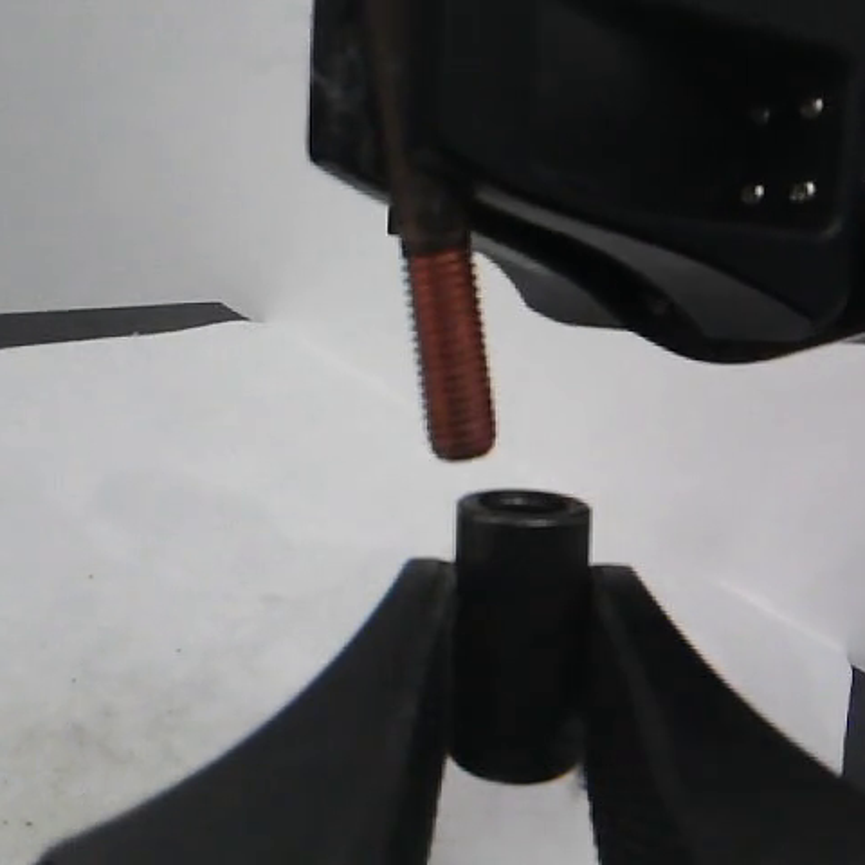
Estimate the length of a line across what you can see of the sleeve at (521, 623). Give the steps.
True span ≈ 3.5 cm
Opposite edges: (518, 783), (524, 491)
Apparent span = sqrt((524 - 518)^2 + (783 - 491)^2) = 292 px
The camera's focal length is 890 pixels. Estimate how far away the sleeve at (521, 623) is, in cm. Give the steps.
Depth = focal length * true span / apparent span = 890 * 3.5 / 292 = 10.7 cm
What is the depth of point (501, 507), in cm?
11.4
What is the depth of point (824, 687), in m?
0.62
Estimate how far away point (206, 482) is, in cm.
55.8
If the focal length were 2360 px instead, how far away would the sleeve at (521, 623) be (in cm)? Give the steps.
Depth = focal length * true span / apparent span = 2360 * 3.5 / 292 = 28.3 cm
